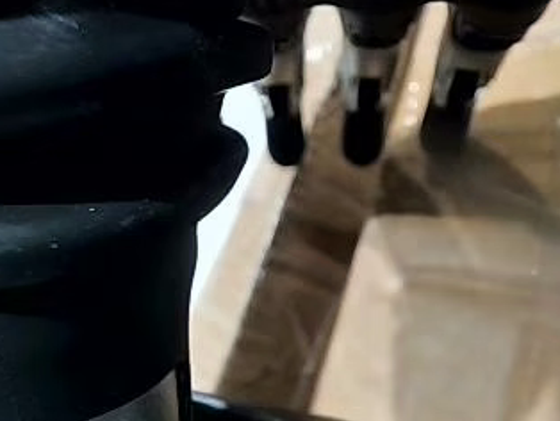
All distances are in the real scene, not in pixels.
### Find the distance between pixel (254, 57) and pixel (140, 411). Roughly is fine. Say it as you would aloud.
Forty-three millimetres

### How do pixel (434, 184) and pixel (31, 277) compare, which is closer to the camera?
Pixel (31, 277)

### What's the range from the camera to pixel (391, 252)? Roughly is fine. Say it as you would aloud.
One hundred seventy-one millimetres

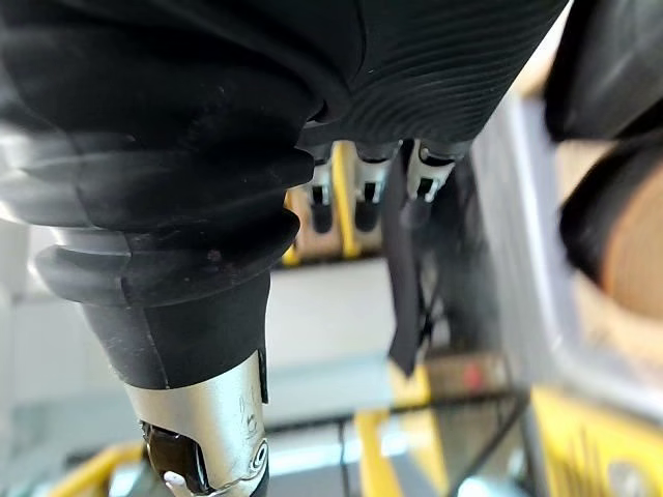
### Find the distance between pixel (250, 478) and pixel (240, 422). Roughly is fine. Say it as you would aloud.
Fifteen millimetres

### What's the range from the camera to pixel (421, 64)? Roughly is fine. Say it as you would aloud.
Sixty millimetres

